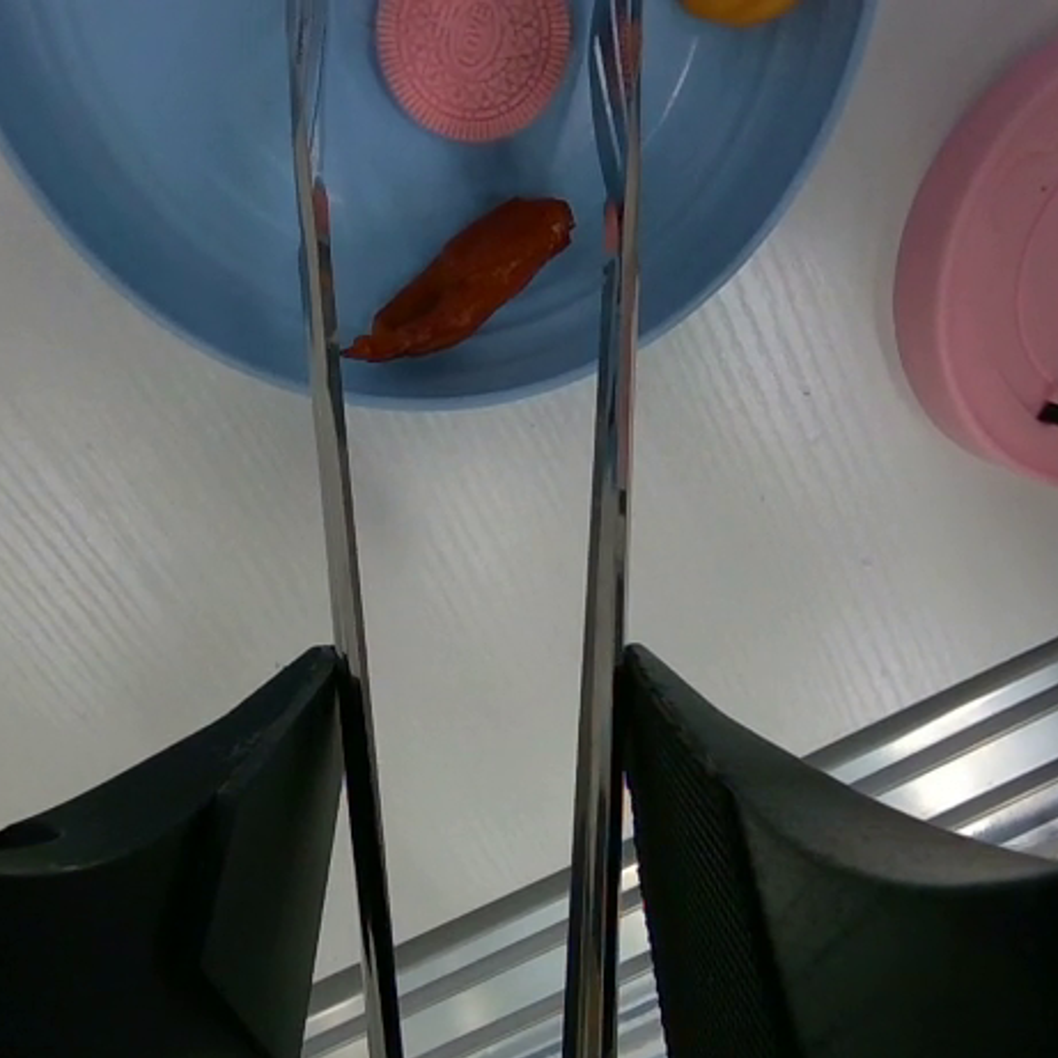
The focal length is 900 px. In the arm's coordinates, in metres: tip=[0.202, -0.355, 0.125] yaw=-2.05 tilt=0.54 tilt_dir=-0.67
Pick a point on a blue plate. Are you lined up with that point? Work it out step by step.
Blue plate: pixel (141, 113)
Going straight down, the gripper lands at: (436, 489)
Error right in the picture ≈ -0.067 m
Error up in the picture ≈ 0.096 m
Picture right, in the arm's axes = (cos(yaw), sin(yaw)) = (cos(-2.05), sin(-2.05)) = (-0.461, -0.887)
Picture up, in the arm's axes = (-sin(yaw), cos(yaw)) = (0.887, -0.461)
Move = error right × picture right + error up × picture up = -0.067 × (-0.461, -0.887) + 0.096 × (0.887, -0.461) = (0.116, 0.015) m
New position = tip + move = (0.202, -0.355) + (0.116, 0.015) = (0.318, -0.340) m
Length of the move = √(0.116² + 0.015²) = 0.117 m
Lined up (within 0.02 m)? 0.117 ≥ 0.02, so no
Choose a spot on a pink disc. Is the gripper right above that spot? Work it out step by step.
Pink disc: pixel (471, 67)
Going straight down, the gripper lands at: (436, 489)
Error right in the picture ≈ 0.010 m
Error up in the picture ≈ 0.104 m
Picture right, in the arm's axes = (cos(yaw), sin(yaw)) = (cos(-2.05), sin(-2.05)) = (-0.461, -0.887)
Picture up, in the arm's axes = (-sin(yaw), cos(yaw)) = (0.887, -0.461)
Move = error right × picture right + error up × picture up = 0.010 × (-0.461, -0.887) + 0.104 × (0.887, -0.461) = (0.088, -0.057) m
New position = tip + move = (0.202, -0.355) + (0.088, -0.057) = (0.290, -0.412) m
Length of the move = √(0.088² + (-0.057)²) = 0.105 m
Lined up (within 0.02 m)? 0.105 ≥ 0.02, so no
